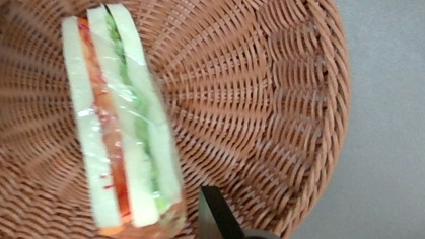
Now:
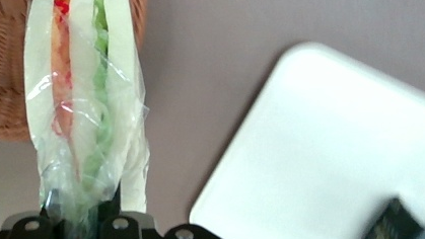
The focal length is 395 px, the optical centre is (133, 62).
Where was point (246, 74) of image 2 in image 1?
[416, 238]
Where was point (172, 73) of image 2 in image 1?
[315, 219]
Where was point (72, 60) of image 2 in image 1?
moved
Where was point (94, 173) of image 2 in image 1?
moved
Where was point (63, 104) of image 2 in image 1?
moved
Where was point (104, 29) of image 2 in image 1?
moved
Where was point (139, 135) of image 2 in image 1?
moved
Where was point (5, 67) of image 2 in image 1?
hidden
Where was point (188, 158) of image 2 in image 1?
out of view
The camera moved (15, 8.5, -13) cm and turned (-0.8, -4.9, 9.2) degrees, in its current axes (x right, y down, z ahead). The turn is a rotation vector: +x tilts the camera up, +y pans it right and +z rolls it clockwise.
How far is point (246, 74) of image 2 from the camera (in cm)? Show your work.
Match in image 1: (416, 238)
Lens distortion: small
With the camera's turn undone = (416, 238) rotated by (0.8, 4.9, -9.2) degrees = (495, 191)
Shift in x = 495 - 246 = 249 px
Pixels from centre = 495 - 133 = 362 px
Depth = (focal length * move right - pixels from centre * move ahead) / shift = (395 * 15 - 362 * (-13)) / 249 = (5925 - (-4706)) / 249 = 10631 / 249 = 42.7 cm
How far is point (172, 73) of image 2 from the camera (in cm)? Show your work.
Match in image 1: (315, 219)
Lens distortion: small
With the camera's turn undone = (315, 219) rotated by (0.8, 4.9, -9.2) degrees = (380, 185)
Shift in x = 380 - 172 = 208 px
Pixels from centre = 380 - 133 = 247 px
Depth = (focal length * move right - pixels from centre * move ahead) / shift = (395 * 15 - 247 * (-13)) / 208 = (5925 - (-3211)) / 208 = 9136 / 208 = 43.9 cm
